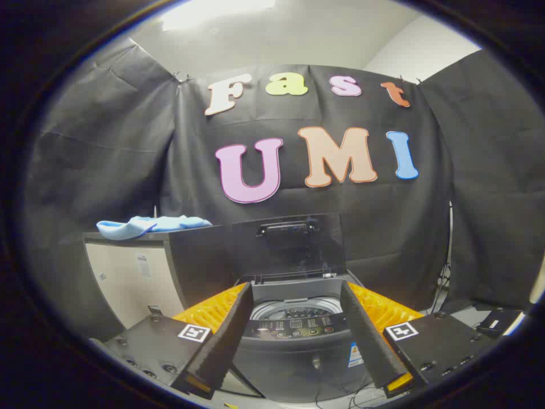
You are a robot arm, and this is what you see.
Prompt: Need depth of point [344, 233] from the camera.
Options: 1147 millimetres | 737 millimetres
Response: 737 millimetres

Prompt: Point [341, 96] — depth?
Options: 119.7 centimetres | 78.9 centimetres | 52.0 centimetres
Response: 78.9 centimetres

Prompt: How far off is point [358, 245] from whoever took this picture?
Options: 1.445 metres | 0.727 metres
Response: 0.727 metres

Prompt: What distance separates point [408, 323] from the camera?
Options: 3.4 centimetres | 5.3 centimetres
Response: 5.3 centimetres

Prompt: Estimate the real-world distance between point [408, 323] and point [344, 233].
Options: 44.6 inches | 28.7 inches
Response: 28.7 inches

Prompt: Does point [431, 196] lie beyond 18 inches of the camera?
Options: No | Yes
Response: Yes

